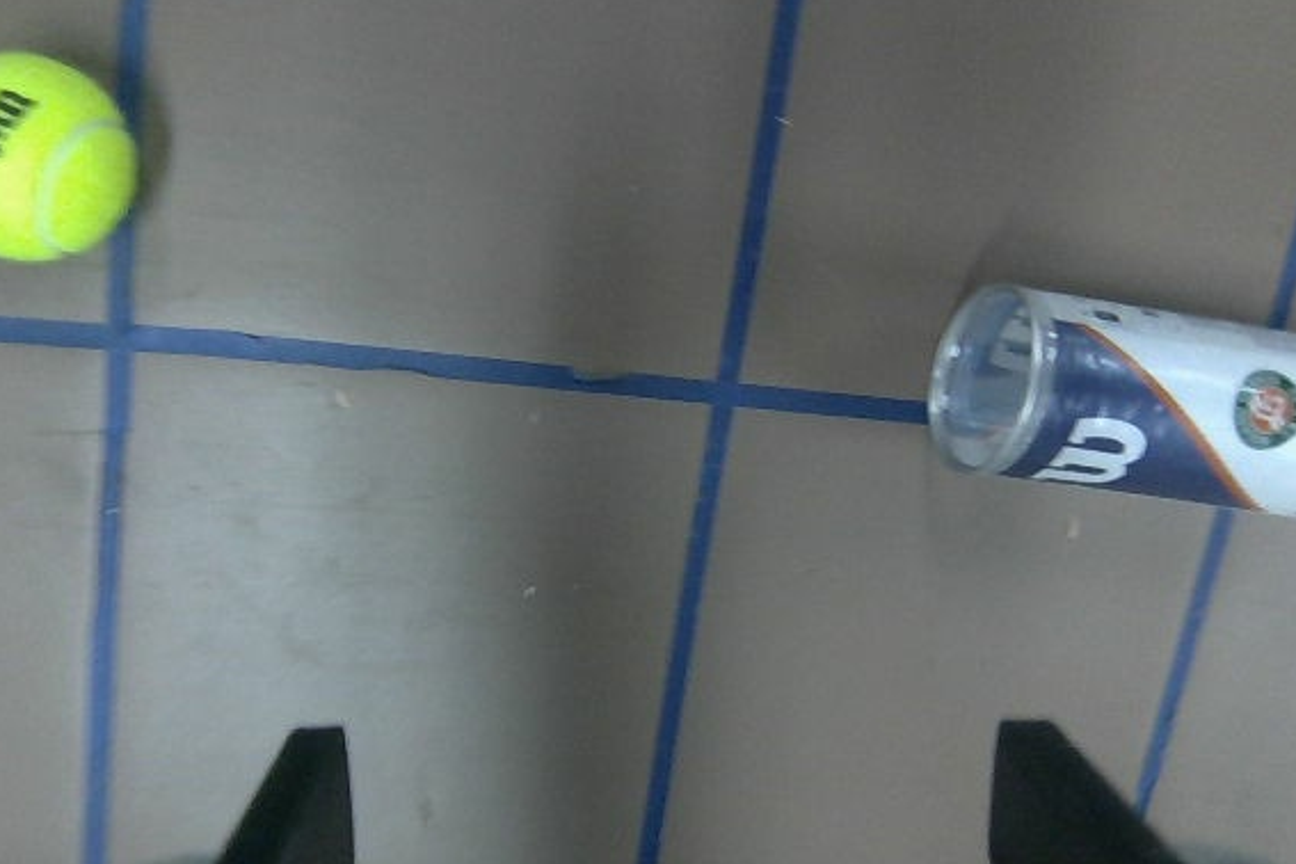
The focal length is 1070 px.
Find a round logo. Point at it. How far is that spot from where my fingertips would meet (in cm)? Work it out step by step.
Where the fingertips would meet: pixel (669, 754), depth ≈ 15.9 cm
Round logo: pixel (1267, 401), depth ≈ 39.6 cm
Forward = object depth - fingertip depth = 39.6 - 15.9 = 23.7 cm
Right of the fingertips ≈ 23.9 cm
Down from the fingertips ≈ -7.3 cm
Total distance = sqrt(forward^2 + right^2 + down^2) = sqrt(23.7^2 + 23.9^2 + (-7.3)^2) = 34.4 cm
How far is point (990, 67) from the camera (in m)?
0.427
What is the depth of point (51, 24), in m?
0.383
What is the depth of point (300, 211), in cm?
40.9
